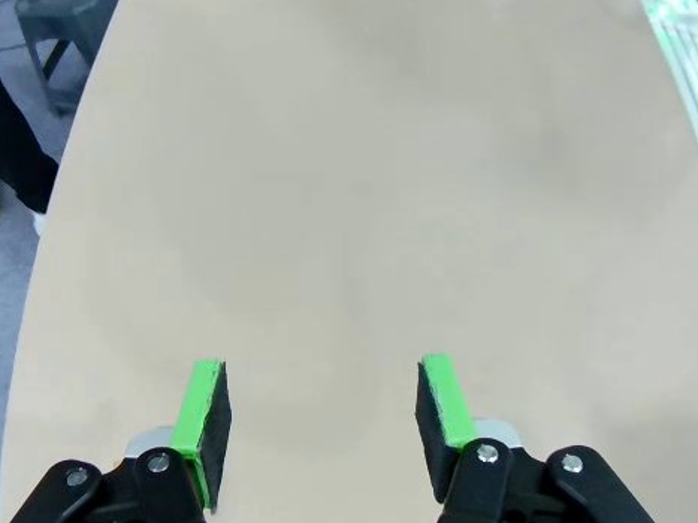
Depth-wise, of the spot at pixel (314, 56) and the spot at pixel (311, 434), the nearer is the spot at pixel (311, 434).
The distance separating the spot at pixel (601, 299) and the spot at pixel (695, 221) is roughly 14.1 cm.
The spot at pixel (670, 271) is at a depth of 41.0 cm.
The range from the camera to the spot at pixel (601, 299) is 39.8 cm.
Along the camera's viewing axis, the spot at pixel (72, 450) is 33.4 cm out.
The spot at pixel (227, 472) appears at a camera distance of 33.7 cm.
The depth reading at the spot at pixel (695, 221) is 42.9 cm.
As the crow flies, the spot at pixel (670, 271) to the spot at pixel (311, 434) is 32.4 cm.
